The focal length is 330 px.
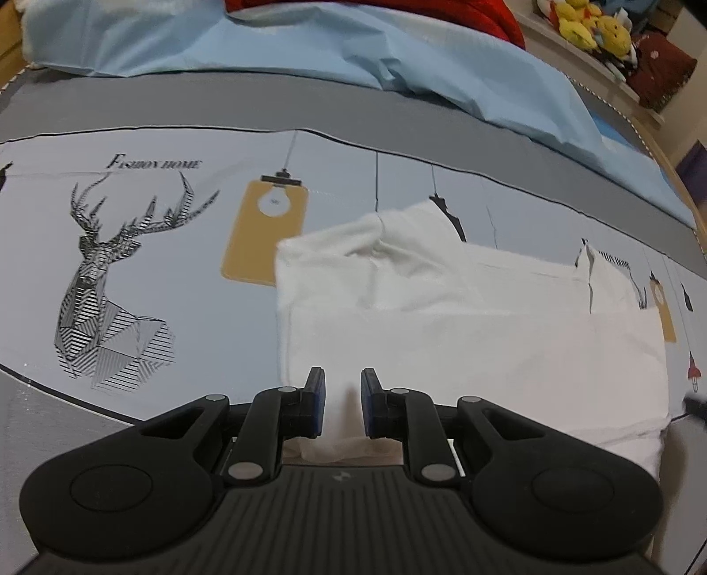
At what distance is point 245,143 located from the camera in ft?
1.074

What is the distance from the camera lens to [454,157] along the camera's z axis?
383mm

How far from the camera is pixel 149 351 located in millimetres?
217

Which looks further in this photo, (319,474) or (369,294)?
(369,294)

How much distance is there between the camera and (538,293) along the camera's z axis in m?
0.309

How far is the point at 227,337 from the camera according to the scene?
9.25 inches

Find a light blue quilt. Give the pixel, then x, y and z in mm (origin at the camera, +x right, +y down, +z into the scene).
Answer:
[353,53], at (14, -380, 412)

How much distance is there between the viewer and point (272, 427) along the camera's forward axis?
0.263 feet

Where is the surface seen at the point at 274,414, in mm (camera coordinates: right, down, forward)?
(-20, 33, 87)

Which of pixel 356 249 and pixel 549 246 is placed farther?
pixel 549 246

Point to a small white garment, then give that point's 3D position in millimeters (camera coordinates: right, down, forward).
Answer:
(464, 319), at (101, 19, 266)

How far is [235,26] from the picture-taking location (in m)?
0.403

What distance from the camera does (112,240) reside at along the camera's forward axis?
9.75 inches

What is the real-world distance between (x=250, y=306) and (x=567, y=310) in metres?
0.326

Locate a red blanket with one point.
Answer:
(486, 17)

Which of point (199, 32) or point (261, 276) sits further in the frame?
point (199, 32)

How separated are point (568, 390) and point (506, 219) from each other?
0.673 ft

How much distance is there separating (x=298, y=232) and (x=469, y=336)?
17.3 cm

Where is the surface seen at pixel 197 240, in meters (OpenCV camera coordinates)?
(-0.129, -0.049, 0.265)

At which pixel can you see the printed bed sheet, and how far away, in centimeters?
[132,265], 24.3 centimeters

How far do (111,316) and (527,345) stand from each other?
0.371 meters
